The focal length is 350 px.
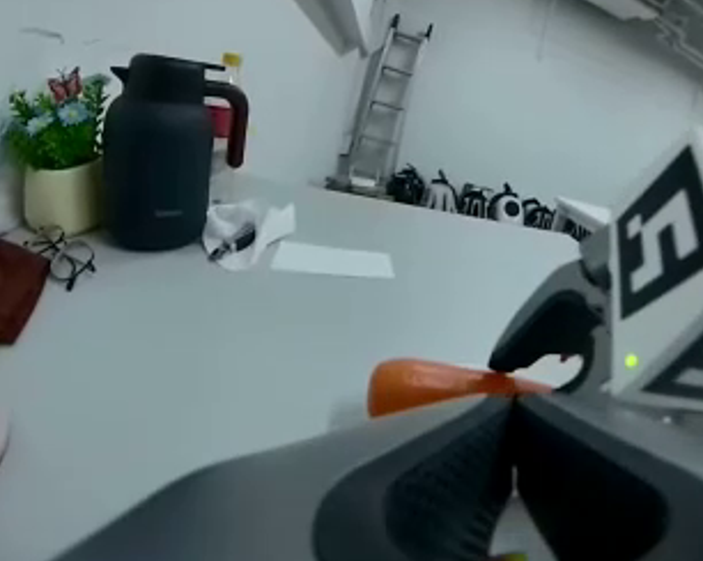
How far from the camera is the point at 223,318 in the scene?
13.53 inches

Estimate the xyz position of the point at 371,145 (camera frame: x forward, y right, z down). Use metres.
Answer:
(3.277, 0.133, -1.285)

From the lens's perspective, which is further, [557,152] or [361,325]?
[557,152]

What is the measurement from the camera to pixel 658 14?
6.144 ft

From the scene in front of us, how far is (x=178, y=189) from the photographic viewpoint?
41.3 centimetres

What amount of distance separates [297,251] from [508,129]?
3466 millimetres

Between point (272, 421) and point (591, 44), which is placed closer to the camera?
point (272, 421)

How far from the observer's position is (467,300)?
1.391 ft

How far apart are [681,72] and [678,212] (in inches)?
206.44

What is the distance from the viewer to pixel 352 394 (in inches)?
10.83

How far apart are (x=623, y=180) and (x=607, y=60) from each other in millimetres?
1519

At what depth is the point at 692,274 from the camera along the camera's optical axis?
0.214ft

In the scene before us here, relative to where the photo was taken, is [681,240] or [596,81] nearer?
[681,240]

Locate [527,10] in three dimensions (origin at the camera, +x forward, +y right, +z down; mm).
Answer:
(2605, 1584, -2825)

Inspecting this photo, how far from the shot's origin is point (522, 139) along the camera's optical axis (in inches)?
123.96

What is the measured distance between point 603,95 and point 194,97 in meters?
4.236

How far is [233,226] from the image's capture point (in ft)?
1.604

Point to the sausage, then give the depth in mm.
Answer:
[430, 387], 217 mm
